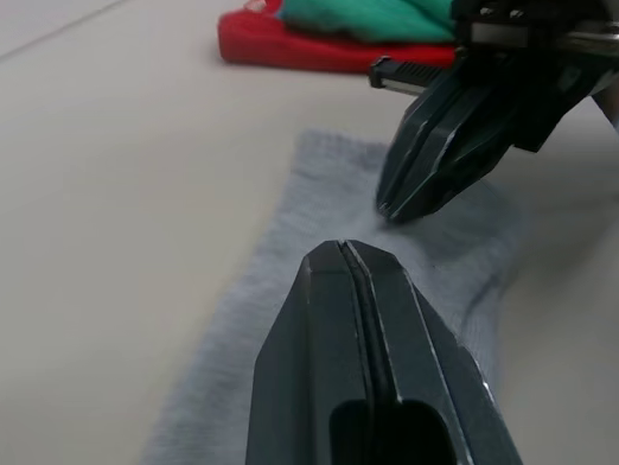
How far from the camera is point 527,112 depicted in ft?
0.537

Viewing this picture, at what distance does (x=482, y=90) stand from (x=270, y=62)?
20.0cm

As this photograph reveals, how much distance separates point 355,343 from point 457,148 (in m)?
0.105

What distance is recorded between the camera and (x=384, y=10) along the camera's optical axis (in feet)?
1.073

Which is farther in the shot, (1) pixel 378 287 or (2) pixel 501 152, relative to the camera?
(2) pixel 501 152

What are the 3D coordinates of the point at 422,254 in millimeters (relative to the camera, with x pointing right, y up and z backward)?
(37, -7, -153)

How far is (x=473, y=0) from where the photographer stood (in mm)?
166

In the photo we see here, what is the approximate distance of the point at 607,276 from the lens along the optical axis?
17.8 centimetres

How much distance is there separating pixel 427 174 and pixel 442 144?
12 mm

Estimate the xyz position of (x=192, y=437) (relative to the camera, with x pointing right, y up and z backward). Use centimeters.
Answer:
(-2.5, -4.3, -9.8)

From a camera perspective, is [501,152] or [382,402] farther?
[501,152]

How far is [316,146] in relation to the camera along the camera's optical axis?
0.195 metres

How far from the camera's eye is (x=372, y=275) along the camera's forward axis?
0.248 feet

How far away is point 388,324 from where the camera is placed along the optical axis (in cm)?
6.7

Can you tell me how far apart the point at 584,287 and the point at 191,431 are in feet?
0.474

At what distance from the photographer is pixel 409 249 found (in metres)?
0.154

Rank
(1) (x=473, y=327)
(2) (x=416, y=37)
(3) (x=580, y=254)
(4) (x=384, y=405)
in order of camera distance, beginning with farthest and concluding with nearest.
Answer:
(2) (x=416, y=37) → (3) (x=580, y=254) → (1) (x=473, y=327) → (4) (x=384, y=405)
